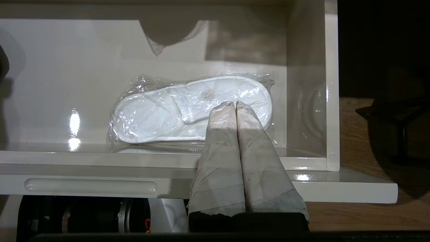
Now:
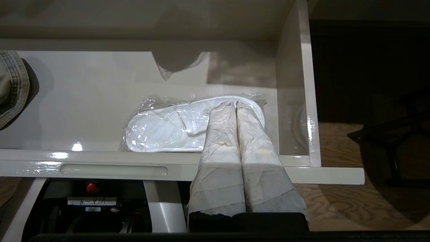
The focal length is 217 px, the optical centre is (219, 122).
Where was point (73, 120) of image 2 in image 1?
[53, 104]
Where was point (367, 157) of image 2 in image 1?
[374, 133]
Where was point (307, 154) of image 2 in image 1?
[324, 155]
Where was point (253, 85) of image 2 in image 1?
[260, 62]
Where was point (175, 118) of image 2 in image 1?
[169, 103]
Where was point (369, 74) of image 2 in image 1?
[386, 42]
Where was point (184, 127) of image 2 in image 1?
[180, 114]
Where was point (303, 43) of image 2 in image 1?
[327, 15]
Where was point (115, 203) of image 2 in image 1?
hidden
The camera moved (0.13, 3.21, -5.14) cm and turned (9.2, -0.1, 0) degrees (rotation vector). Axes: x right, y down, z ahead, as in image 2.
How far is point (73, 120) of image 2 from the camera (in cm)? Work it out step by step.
Match in image 1: (53, 104)
Lens distortion: small
Corrected for the turn = (53, 104) rotated by (-9.2, 0.1, 0) degrees = (54, 139)
Shift in x = 54 - 73 = -19 px
Pixels from centre = 54 - 219 = -165 px
Depth = (focal length * move right - pixels from centre * move ahead) / shift = (217 * 0.13 - (-165) * (-5.14)) / (-19) = (28.21 - 848.1) / (-19) = -819.89 / (-19) = 43.2 cm
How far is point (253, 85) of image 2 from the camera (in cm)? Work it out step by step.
Match in image 1: (260, 62)
Lens distortion: small
Corrected for the turn = (260, 62) rotated by (-9.2, 0.1, 0) degrees = (259, 98)
Shift in y = 98 - 85 = 13 px
Pixels from centre = 98 - 122 = -24 px
Depth = (focal length * move down - pixels from centre * move ahead) / shift = (217 * 3.21 - (-24) * (-5.14)) / 13 = (696.57 - 123.36) / 13 = 573.21 / 13 = 44.1 cm
